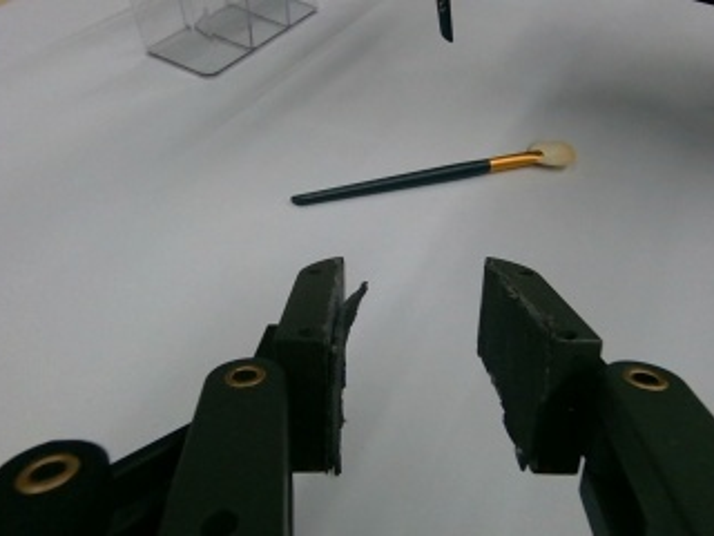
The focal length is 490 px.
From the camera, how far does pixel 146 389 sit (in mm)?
182

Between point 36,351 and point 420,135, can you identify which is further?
point 420,135

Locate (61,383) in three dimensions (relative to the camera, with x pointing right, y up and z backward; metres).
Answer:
(-0.110, -0.043, -0.183)

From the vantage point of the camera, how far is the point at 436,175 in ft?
0.841

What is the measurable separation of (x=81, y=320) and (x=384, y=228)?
0.137 meters

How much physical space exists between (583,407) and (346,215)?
18.0 cm

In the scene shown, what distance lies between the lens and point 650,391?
2.56 inches

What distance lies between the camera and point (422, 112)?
29.8cm

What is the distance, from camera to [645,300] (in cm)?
21.9

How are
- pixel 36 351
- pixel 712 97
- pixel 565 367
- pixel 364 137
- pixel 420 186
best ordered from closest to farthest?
1. pixel 565 367
2. pixel 36 351
3. pixel 420 186
4. pixel 364 137
5. pixel 712 97

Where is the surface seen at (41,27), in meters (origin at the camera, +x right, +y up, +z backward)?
(-0.219, 0.166, -0.340)

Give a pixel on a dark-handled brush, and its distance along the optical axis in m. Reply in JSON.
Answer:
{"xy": [425, 177], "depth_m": 0.255}

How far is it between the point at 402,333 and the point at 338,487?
0.066 meters

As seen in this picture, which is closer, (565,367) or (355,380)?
(565,367)

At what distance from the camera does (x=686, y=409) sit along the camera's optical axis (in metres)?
0.062

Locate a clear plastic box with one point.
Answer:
(224,25)

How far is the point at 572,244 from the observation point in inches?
9.35

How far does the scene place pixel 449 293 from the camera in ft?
0.707

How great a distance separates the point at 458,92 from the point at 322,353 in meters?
0.281
